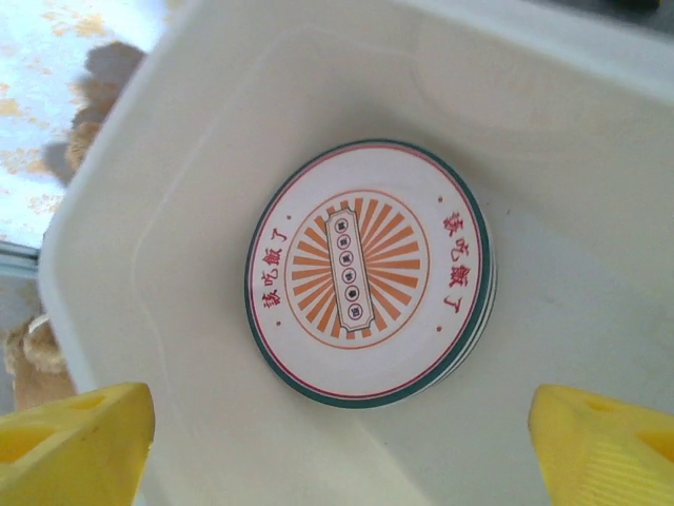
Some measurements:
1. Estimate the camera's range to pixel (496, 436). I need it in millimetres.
257
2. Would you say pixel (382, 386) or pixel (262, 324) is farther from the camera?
pixel (262, 324)
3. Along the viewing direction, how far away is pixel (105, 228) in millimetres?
250
